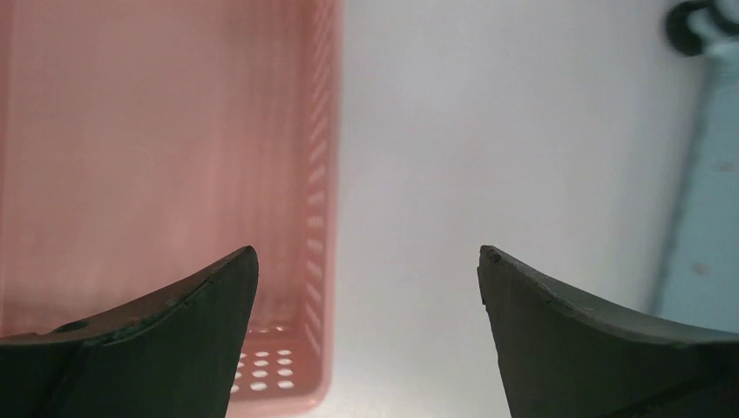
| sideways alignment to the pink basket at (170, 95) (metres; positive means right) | -0.14 |
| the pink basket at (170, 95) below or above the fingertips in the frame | above |
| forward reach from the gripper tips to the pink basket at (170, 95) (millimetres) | 150 |
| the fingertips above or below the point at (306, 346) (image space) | above |
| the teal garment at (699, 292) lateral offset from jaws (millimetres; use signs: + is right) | 281 |
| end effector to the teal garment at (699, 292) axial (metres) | 0.06 |
